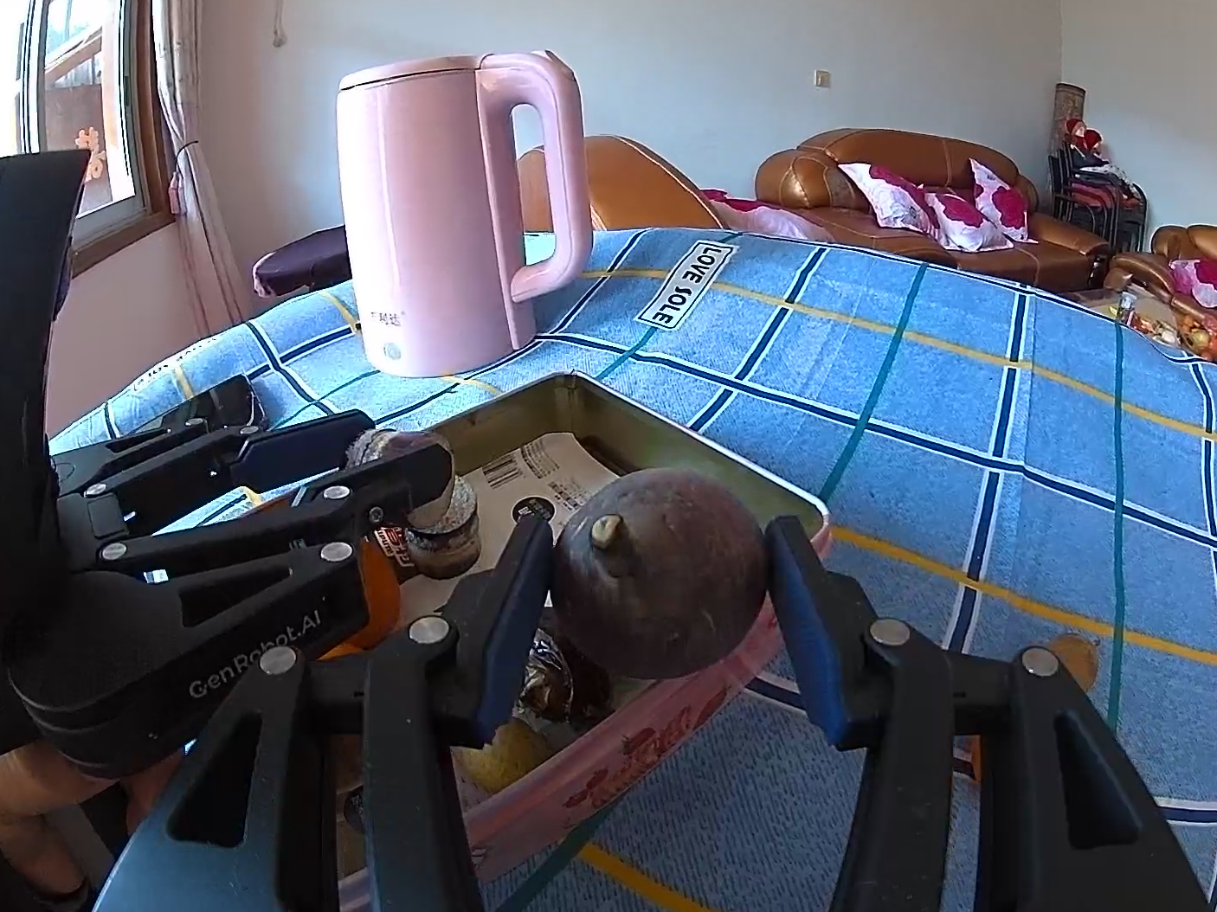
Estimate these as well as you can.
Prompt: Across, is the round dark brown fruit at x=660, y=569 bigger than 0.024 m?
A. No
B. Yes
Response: B

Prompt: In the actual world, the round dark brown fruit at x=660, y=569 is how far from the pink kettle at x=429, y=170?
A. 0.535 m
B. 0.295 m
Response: B

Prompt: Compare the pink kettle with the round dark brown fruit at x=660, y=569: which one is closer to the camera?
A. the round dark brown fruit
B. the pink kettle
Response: A

